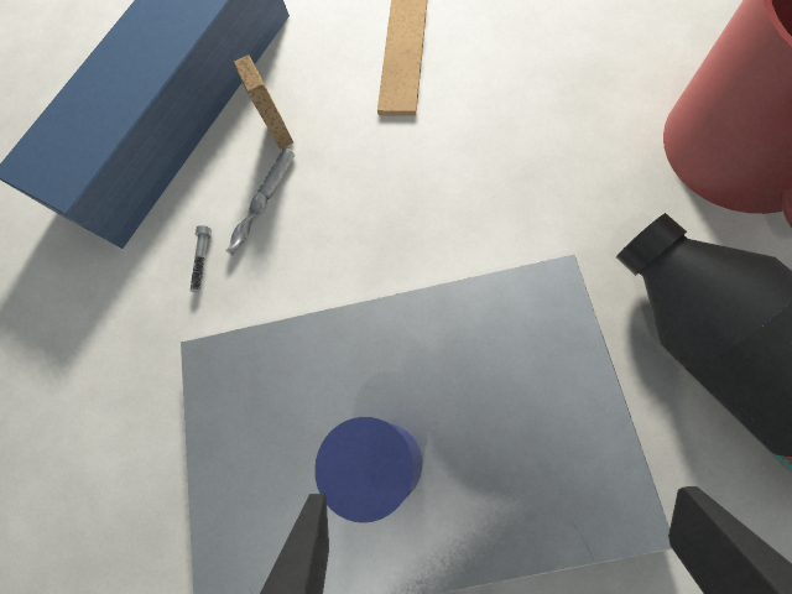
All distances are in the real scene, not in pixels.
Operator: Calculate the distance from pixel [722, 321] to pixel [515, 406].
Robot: 0.094 meters
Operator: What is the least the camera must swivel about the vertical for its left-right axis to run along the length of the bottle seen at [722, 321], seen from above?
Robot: 52 deg
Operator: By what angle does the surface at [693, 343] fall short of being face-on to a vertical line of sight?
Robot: 68 deg
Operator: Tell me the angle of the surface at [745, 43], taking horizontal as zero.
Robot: 90 deg
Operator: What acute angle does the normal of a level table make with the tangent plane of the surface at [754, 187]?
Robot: 0 deg
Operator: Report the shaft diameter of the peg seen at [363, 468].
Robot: 0.037 meters
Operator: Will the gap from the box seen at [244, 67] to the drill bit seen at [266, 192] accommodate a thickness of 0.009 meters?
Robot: no
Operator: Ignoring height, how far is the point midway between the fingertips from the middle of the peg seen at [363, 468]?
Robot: 0.044 meters
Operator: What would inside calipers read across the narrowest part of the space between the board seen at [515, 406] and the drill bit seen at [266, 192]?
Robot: 0.051 meters
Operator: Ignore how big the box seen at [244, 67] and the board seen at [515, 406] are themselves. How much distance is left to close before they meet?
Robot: 0.119 meters
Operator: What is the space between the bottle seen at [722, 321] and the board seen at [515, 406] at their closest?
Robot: 0.018 meters
